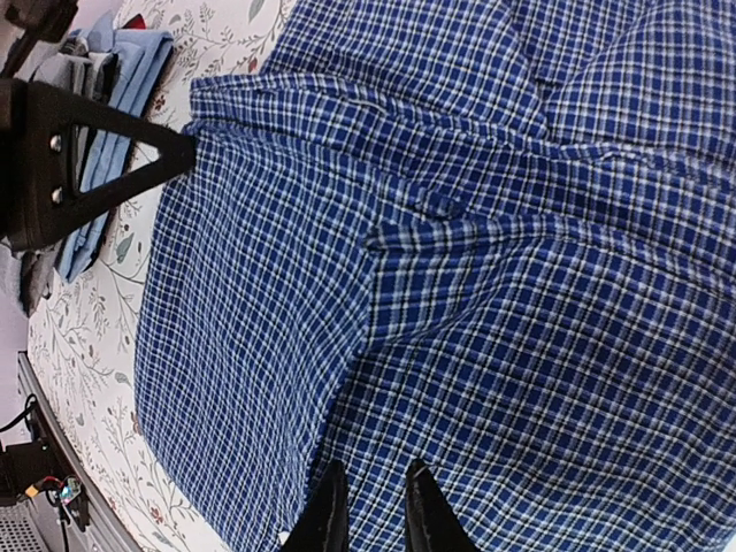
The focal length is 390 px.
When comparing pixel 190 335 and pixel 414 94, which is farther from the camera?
pixel 190 335

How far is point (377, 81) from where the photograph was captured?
147 mm

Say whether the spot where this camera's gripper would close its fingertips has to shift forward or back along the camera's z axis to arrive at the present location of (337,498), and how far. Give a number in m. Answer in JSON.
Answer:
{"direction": "back", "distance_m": 0.021}

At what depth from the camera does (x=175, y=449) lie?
0.183 meters

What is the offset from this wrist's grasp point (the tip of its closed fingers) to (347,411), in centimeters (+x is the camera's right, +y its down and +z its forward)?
(-0.9, -0.5, 3.6)

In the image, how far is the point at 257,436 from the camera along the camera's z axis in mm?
152

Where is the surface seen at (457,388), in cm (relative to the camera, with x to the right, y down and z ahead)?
(2.7, 3.6, 11.8)

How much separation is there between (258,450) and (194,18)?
32.3 centimetres

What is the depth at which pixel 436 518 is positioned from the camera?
0.213 ft

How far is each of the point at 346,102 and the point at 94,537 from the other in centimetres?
50.7

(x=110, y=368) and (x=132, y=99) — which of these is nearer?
(x=132, y=99)

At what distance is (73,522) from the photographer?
0.333 meters

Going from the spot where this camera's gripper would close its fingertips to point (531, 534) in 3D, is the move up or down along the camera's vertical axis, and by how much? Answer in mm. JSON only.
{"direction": "down", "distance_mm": 32}

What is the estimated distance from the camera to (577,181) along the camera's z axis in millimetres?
106

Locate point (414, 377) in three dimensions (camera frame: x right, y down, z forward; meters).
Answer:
(0.014, 0.033, 0.123)

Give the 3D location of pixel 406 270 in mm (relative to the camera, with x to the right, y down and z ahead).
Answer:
(9, -1, 100)

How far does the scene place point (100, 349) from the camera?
28.0 cm

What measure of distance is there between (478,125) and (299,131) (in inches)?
2.44

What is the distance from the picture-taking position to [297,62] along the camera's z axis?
166 mm

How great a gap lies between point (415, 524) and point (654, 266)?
0.091 m

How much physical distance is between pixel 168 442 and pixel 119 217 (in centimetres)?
19.1

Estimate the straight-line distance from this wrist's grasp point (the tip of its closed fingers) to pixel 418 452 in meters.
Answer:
0.031

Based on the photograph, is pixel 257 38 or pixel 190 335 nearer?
pixel 190 335

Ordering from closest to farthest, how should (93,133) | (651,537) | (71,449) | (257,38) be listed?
(651,537) → (257,38) → (93,133) → (71,449)

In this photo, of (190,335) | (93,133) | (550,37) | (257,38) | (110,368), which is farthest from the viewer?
(110,368)

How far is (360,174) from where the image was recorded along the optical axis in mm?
118

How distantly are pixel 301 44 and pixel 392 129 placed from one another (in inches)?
3.39
